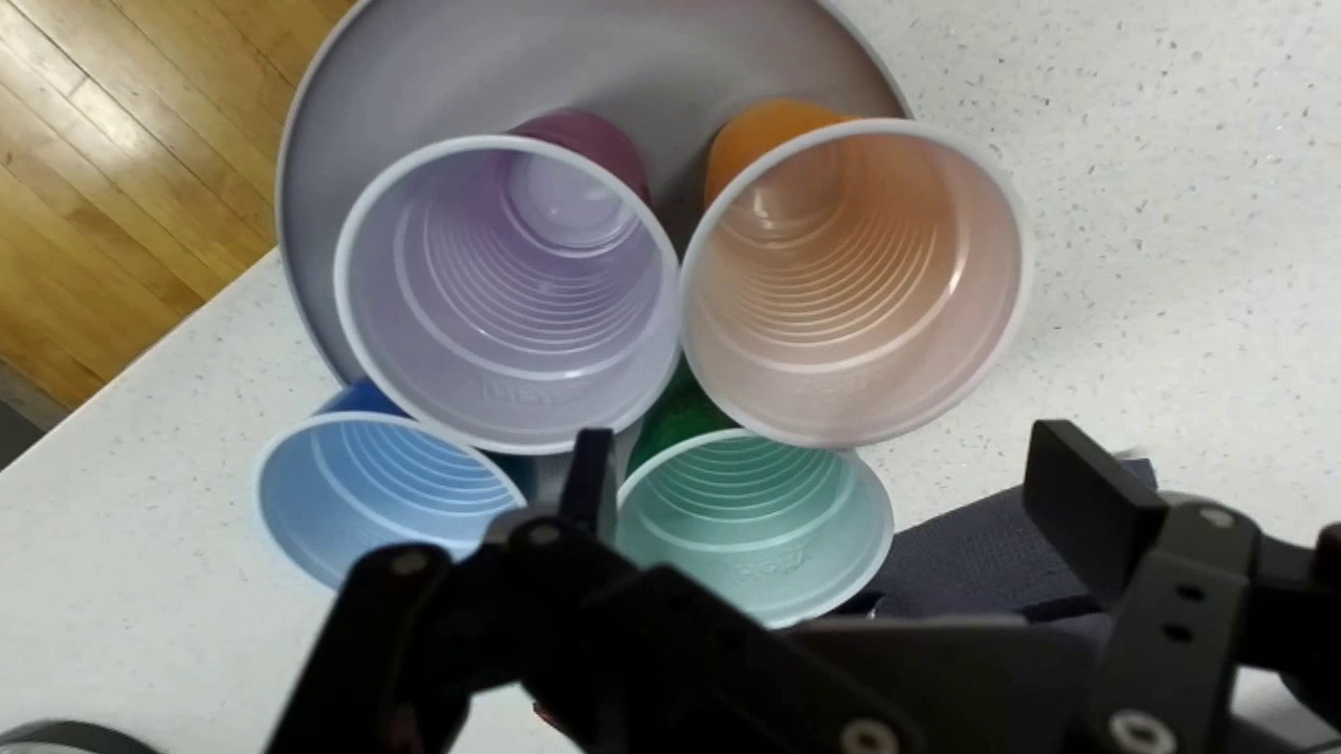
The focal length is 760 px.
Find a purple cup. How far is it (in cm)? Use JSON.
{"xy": [509, 268], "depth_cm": 28.9}
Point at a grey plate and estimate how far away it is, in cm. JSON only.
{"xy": [435, 69], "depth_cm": 28.2}
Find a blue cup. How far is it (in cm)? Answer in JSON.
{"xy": [374, 483], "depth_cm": 29.4}
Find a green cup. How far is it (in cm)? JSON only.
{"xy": [756, 511], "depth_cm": 29.7}
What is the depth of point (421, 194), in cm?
21.9
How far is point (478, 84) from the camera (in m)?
0.286
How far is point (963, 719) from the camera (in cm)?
7.9
